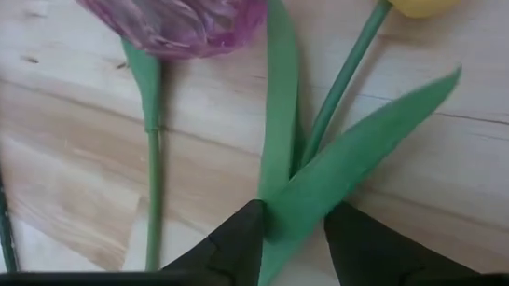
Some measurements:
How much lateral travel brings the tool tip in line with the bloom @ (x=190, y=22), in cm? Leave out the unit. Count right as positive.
-3.5
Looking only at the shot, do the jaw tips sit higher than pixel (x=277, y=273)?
yes
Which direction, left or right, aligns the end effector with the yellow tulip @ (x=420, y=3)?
right
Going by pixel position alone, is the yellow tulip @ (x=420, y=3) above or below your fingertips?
above
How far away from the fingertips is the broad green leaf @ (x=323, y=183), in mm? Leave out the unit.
19
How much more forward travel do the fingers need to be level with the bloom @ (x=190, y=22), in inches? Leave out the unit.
0.4
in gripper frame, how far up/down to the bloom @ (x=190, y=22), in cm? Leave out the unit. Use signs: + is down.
-6.2
